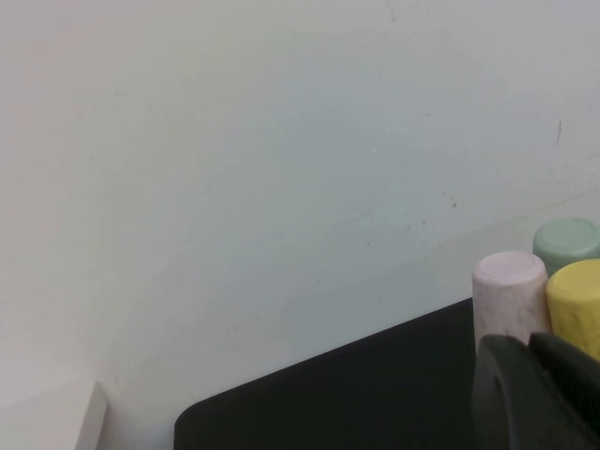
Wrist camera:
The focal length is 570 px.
Prompt: Tell me the distance between pixel (397, 379) and pixel (373, 307).
1. 12.1cm 2. 36.6cm 3. 7.0cm 4. 21.0cm
Response: 1

Prompt: Need depth of pixel (496, 106) from the camera.
1. 136.4cm 2. 71.1cm 3. 19.3cm 4. 37.0cm
Response: 2

Prompt: Based on this photo, what's the distance between pixel (361, 312) and pixel (278, 347)?
1. 29.7cm 2. 19.0cm 3. 12.1cm
Response: 3

Prompt: How distant is pixel (496, 106) from pixel (447, 284)?
1. 15.5cm 2. 24.3cm 3. 9.9cm
Response: 2

Prompt: Find the distance between pixel (324, 209) and the camera.
1. 33.6cm 2. 71.5cm
Response: 2

Prompt: What's the depth to pixel (373, 307)?
1. 16.7cm 2. 77.6cm 3. 36.0cm
Response: 2

